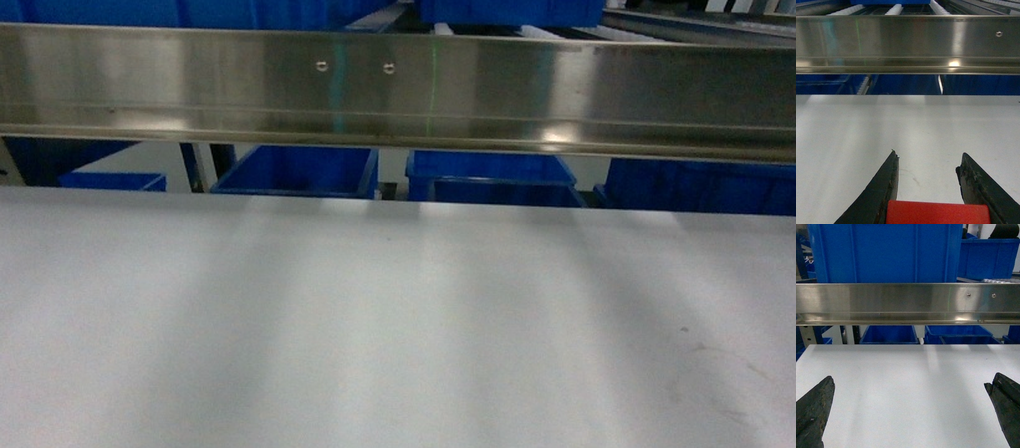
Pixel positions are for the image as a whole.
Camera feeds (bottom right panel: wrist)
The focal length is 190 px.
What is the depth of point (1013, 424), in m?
0.085
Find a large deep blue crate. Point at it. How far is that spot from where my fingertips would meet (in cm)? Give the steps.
Where the fingertips would meet: pixel (914, 383), depth ~ 10.0 cm
Large deep blue crate: pixel (883, 252), depth ~ 40.7 cm
Forward = object depth - fingertip depth = 40.7 - 10.0 = 30.7 cm
Right of the fingertips ~ -3.9 cm
Down from the fingertips ~ -21.4 cm
Distance = sqrt(forward**2 + right**2 + down**2) = sqrt(30.7**2 + (-3.9)**2 + (-21.4)**2) = 37.6 cm
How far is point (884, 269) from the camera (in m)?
0.423
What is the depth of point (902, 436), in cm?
30.1
